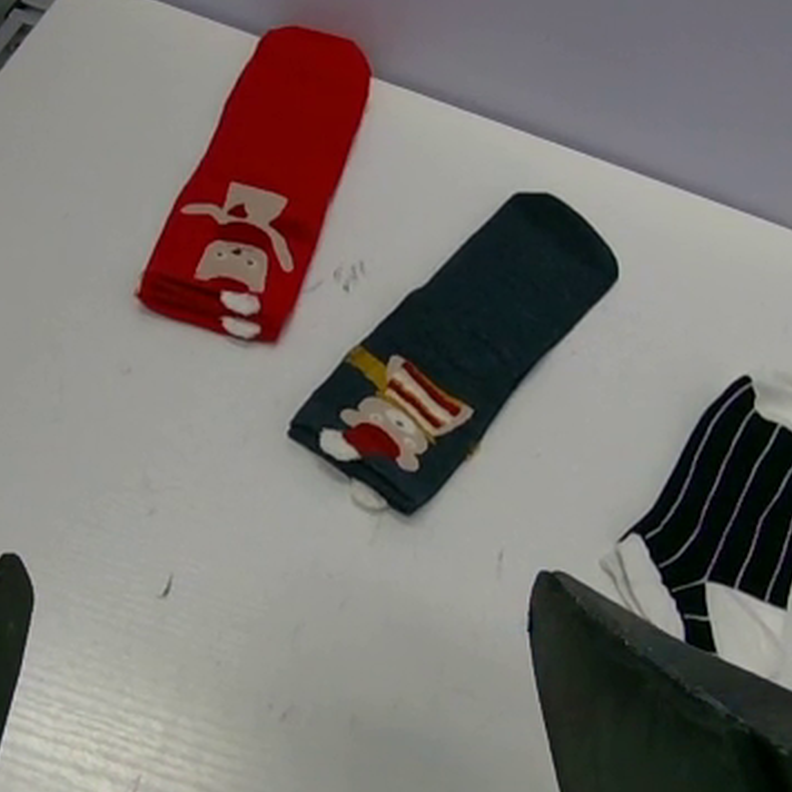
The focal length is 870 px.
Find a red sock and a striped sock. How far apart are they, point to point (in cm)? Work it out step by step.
Red sock: at (234, 250), depth ≈ 48.4 cm
Striped sock: at (704, 566), depth ≈ 44.6 cm
Offset across the image ≈ 29.9 cm
Depth offset = 48.4 - 44.6 = 3.8 cm
Straight-line distance = √(offset across the image² + depth offset²) = √(29.9² + 3.8²) = 30.1 cm
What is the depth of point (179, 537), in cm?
41.7
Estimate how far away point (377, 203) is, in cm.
53.3
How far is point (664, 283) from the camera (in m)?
0.54
